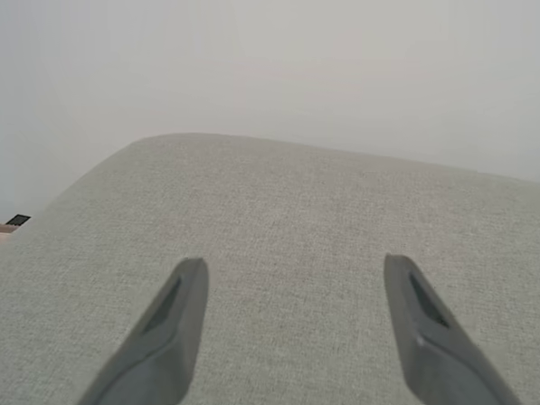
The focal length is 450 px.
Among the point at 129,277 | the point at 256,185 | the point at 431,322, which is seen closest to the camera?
the point at 431,322

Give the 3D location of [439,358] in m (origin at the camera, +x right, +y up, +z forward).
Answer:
(0.028, -0.026, 0.072)

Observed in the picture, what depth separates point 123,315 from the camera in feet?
0.907

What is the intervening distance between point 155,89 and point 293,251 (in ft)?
1.503

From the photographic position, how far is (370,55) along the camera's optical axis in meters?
0.579

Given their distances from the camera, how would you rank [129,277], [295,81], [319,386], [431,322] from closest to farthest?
[431,322] < [319,386] < [129,277] < [295,81]

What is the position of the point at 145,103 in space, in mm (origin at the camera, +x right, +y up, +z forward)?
(-193, 153, 697)

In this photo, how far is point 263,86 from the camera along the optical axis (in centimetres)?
63.7

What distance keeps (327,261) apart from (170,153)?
8.86 inches

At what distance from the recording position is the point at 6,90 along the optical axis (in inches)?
29.02

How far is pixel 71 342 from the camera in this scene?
265 mm

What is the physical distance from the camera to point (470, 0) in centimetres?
51.5

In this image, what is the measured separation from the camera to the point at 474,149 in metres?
0.624

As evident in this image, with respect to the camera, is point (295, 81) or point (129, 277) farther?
point (295, 81)

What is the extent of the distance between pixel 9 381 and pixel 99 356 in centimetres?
4.8

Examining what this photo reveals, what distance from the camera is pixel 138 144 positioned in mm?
482

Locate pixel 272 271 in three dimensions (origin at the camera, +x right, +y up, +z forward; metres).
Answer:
(0.001, -0.046, 0.298)

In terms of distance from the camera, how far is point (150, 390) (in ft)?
0.234

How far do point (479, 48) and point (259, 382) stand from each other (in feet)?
1.657

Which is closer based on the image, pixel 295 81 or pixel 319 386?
pixel 319 386

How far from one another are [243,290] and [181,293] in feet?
0.654

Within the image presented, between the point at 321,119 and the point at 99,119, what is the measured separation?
1.178ft

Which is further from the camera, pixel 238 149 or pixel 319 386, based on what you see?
pixel 238 149
